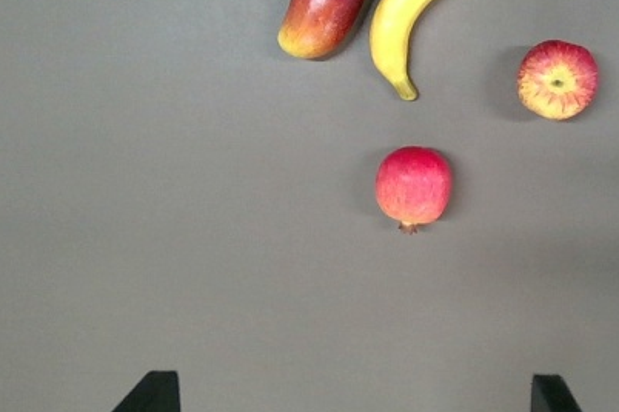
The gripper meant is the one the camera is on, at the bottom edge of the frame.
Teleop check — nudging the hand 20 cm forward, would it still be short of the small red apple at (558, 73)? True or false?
True
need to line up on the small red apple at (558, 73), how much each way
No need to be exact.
16 cm to the right and 13 cm up
